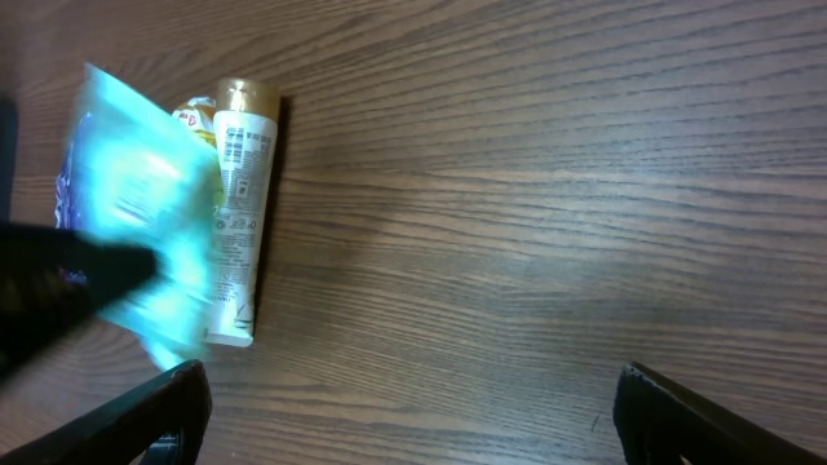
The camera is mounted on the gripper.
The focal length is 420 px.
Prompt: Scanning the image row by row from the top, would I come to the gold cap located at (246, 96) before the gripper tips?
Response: Yes.

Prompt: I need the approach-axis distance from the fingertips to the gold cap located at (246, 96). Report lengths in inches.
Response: About 9.9 inches, forward only.

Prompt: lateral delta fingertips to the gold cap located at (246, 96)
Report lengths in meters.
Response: Roughly 0.123 meters to the left for the gold cap located at (246, 96).

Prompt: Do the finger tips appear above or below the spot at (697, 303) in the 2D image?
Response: In the 2D image, the finger tips are below the spot at (697, 303).

